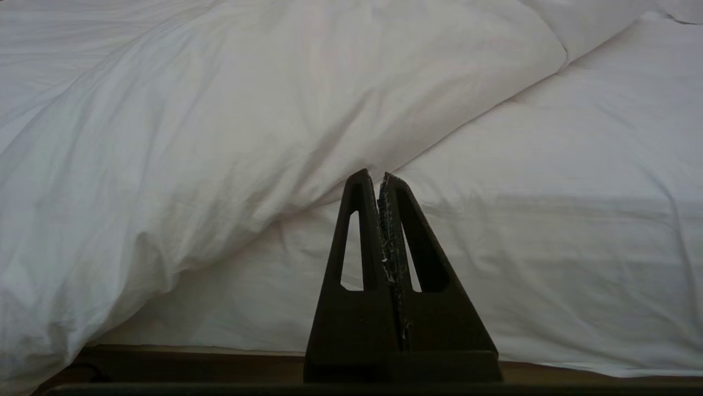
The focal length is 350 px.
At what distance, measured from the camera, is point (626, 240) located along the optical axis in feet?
1.053

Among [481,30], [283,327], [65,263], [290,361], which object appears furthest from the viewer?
[290,361]

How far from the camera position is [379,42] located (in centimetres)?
34.8

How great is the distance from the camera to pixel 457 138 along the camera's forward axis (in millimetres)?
349

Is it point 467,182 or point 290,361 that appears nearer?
point 467,182

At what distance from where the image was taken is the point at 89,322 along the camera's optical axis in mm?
298

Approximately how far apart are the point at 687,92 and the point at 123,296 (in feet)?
2.174

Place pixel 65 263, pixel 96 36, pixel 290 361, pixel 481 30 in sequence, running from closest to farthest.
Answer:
pixel 65 263 → pixel 481 30 → pixel 290 361 → pixel 96 36

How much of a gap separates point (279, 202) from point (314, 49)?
0.511 ft

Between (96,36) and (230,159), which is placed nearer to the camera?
(230,159)

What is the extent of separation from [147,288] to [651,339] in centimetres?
51.3

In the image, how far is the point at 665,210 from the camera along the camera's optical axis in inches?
12.15

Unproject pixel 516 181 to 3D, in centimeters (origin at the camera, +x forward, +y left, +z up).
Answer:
(32.7, -15.2, 1.7)

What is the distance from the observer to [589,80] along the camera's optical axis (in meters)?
0.465

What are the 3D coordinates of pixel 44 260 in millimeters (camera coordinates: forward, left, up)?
(285, 249, -49)

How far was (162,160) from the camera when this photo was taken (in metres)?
0.289

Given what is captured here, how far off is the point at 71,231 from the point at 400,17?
36.4 centimetres

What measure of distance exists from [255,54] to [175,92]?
80 mm

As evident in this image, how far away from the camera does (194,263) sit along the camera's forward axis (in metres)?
0.310

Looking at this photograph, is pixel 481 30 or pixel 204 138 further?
pixel 481 30

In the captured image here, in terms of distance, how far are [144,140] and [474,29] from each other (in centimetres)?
33.1

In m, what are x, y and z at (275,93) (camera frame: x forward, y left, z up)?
(0.309, 0.067, 0.092)

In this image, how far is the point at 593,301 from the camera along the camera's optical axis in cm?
35.5
